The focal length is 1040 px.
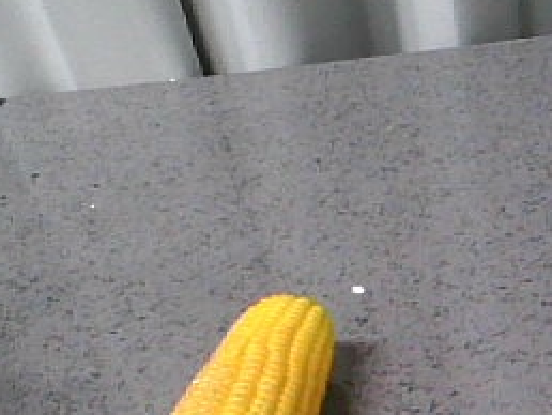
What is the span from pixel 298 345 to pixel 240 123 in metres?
0.268

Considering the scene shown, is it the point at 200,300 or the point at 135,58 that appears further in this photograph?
the point at 135,58

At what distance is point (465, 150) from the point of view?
552 millimetres

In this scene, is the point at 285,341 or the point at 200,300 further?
the point at 200,300

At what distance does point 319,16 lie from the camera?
688mm

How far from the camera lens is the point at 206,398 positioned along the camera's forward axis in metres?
0.358

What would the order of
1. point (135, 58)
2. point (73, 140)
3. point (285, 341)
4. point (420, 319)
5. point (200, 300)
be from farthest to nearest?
point (135, 58) > point (73, 140) > point (200, 300) > point (420, 319) > point (285, 341)

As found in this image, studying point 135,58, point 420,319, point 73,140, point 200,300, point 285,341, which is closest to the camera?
point 285,341

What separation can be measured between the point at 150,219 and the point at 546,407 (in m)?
0.254

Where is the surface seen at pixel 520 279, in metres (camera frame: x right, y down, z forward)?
(0.107, 0.031, 0.450)

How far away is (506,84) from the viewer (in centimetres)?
60.6

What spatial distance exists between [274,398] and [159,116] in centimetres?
33.2

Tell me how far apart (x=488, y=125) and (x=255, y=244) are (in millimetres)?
151

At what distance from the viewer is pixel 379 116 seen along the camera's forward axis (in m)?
0.605

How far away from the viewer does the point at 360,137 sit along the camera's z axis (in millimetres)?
590

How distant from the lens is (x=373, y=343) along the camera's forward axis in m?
0.437

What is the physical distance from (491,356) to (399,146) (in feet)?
0.609

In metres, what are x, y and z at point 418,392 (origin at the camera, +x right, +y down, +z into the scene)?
(0.055, 0.072, 0.404)

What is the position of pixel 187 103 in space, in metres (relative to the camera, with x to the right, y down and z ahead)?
(-0.054, -0.064, 0.669)

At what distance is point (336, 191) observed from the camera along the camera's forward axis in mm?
546

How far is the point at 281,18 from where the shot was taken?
67.9 centimetres

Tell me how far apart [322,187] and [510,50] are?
17.5cm

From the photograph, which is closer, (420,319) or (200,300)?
(420,319)
